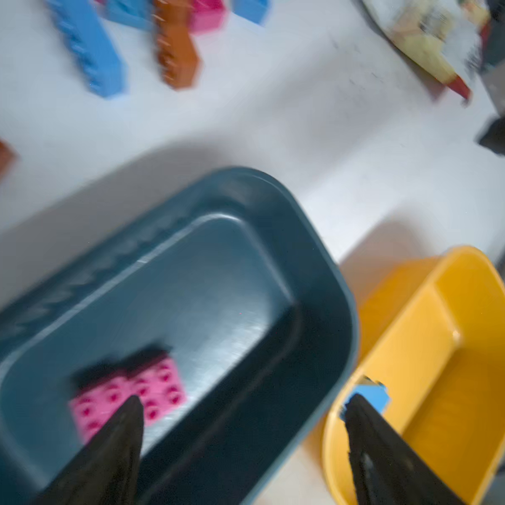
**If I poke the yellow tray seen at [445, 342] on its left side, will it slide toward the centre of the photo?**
no

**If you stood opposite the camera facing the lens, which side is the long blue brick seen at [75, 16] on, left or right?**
right

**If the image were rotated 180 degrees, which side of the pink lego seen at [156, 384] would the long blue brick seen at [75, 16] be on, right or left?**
right

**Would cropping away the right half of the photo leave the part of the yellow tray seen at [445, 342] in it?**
no

